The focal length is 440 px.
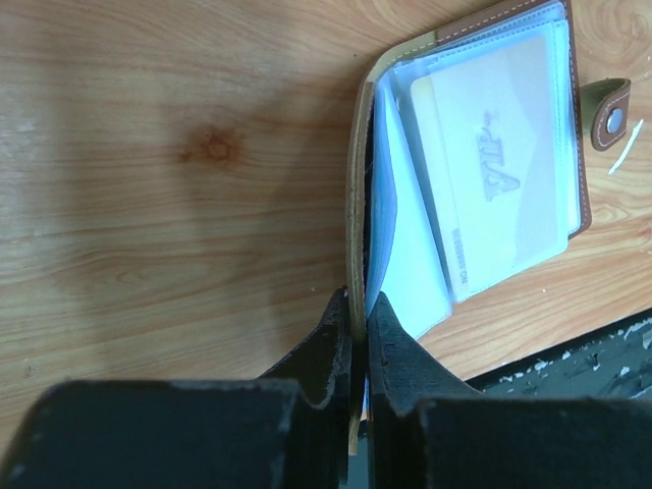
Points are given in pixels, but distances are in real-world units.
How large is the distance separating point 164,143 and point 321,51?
0.170ft

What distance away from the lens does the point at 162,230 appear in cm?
12.6

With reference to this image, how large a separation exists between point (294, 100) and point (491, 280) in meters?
0.10

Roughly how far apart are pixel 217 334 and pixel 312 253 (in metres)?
0.04

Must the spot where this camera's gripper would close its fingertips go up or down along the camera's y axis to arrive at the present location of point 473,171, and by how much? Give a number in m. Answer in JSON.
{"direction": "up", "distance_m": 0.045}

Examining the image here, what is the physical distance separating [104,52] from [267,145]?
45mm

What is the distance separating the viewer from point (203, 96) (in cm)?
12.0

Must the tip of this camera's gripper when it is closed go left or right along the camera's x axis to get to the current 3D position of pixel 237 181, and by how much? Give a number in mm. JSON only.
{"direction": "left", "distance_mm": 38}

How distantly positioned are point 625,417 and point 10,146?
125 mm

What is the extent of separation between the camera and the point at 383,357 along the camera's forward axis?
0.09 meters

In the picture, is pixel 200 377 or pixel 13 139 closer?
pixel 13 139

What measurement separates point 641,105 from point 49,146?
0.824 feet

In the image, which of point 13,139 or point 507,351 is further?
point 507,351

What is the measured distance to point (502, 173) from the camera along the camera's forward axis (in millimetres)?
156

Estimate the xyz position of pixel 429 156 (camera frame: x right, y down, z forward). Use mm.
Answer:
(34, -29, 143)

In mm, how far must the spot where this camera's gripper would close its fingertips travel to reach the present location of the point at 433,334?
57

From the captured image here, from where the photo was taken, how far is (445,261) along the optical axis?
0.16 meters

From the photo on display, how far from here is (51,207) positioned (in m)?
0.11

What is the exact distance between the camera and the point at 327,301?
0.16 metres

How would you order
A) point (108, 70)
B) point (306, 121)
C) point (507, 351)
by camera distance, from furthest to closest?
point (507, 351), point (306, 121), point (108, 70)

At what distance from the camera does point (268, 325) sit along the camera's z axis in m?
0.15

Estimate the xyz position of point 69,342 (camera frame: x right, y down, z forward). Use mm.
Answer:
(-69, 27, 124)

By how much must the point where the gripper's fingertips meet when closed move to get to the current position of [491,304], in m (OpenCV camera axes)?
(0.066, 0.009, 0.053)

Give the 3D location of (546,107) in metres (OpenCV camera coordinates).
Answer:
(0.081, -0.050, 0.154)

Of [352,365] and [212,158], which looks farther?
[212,158]

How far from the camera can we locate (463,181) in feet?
0.49

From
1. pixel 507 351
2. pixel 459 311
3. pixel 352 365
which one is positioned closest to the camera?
pixel 352 365
